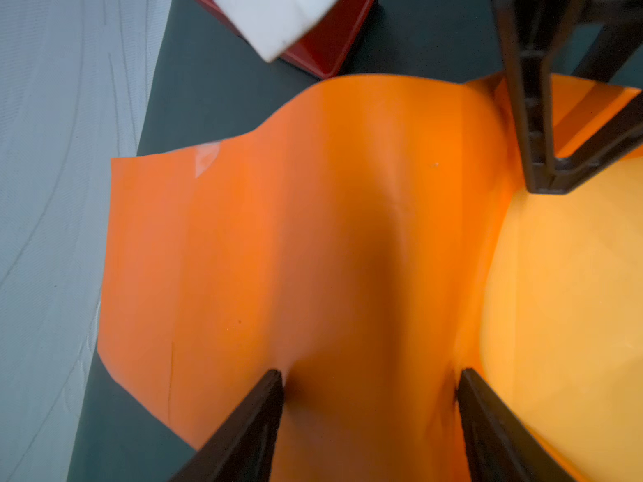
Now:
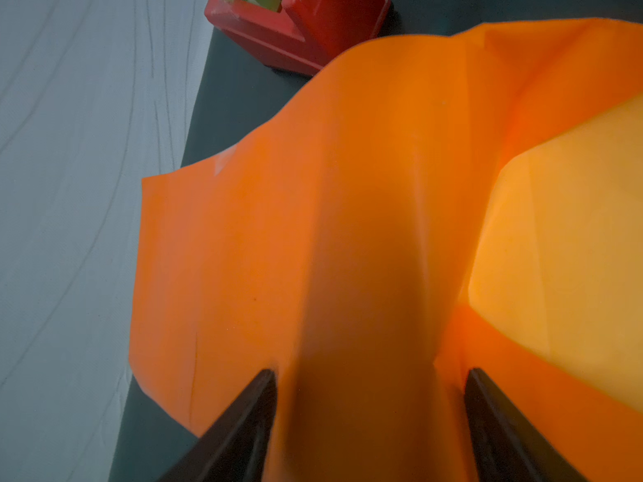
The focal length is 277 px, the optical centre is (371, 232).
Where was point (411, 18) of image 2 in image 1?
[395, 16]
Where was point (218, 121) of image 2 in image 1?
[184, 89]
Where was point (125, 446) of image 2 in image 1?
[91, 413]
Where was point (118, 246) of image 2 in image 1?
[73, 215]
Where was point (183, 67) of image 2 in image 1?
[141, 16]
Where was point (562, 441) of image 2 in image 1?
hidden
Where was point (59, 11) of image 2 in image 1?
out of view
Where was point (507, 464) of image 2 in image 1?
on the gripper
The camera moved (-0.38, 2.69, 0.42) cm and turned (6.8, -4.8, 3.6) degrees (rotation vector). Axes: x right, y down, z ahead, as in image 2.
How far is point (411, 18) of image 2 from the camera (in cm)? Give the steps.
Same point in image 1: (395, 16)
Lens distortion: small, but non-square pixels can throw off triangulation
Estimated depth ≈ 18.6 cm
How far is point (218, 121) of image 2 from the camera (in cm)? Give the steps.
Same point in image 1: (184, 89)
Lens distortion: small, but non-square pixels can throw off triangulation
Estimated depth ≈ 32.9 cm
